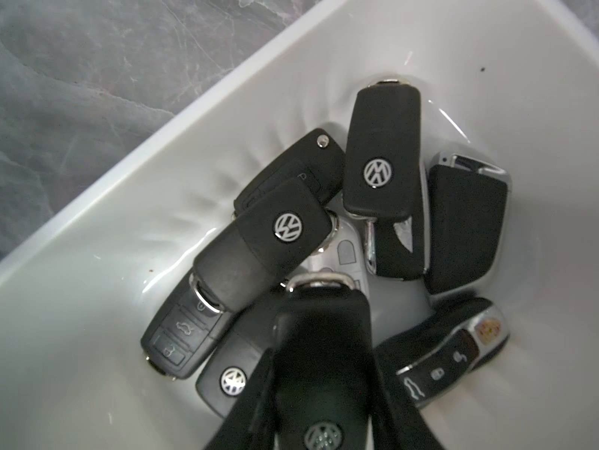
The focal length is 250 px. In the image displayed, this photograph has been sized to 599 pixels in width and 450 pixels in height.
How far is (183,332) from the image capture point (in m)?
0.13

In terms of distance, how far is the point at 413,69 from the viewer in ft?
0.40

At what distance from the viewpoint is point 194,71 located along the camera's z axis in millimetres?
159

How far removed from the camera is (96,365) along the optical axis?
0.12m

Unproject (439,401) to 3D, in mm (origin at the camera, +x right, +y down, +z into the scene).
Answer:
(67, 79, 118)

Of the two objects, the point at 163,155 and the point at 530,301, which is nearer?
the point at 163,155

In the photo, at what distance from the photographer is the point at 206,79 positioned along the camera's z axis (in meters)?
0.16

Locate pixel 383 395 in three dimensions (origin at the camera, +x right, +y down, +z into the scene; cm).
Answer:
(2.4, 4.5, 7.1)

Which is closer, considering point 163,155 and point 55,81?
point 163,155

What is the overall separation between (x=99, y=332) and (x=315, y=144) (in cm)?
13.5

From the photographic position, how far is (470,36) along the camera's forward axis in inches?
3.77

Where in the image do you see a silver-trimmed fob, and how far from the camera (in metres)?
(452, 362), 0.113 metres

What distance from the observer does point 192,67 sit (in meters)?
0.16

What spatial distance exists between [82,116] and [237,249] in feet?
0.45

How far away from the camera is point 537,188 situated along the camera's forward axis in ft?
0.38

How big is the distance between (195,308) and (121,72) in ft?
0.47

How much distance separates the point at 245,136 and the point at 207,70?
0.08 meters

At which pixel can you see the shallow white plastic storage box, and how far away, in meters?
(101, 187), 0.089 meters

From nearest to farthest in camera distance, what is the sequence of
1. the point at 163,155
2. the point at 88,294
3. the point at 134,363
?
the point at 163,155, the point at 88,294, the point at 134,363
